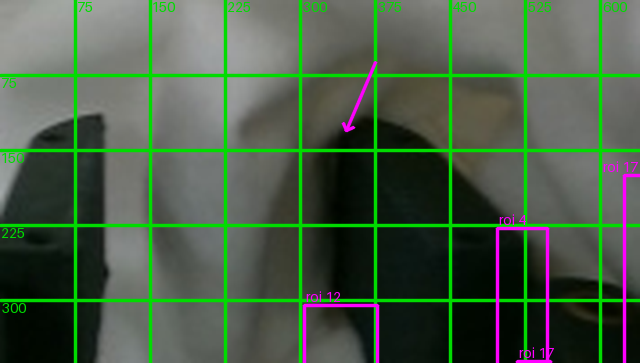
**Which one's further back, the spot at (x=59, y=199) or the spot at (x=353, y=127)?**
The spot at (x=353, y=127).

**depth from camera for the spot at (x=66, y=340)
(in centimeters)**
7.3 cm.

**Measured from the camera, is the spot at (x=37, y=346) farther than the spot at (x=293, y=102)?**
No.

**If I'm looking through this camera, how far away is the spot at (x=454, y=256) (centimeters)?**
7.7 cm.

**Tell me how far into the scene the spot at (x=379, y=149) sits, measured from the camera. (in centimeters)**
9.5 cm.

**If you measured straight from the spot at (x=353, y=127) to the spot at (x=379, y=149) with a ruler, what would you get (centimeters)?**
0.6 cm.

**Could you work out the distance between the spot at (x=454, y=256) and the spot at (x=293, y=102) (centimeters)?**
2.8 cm.

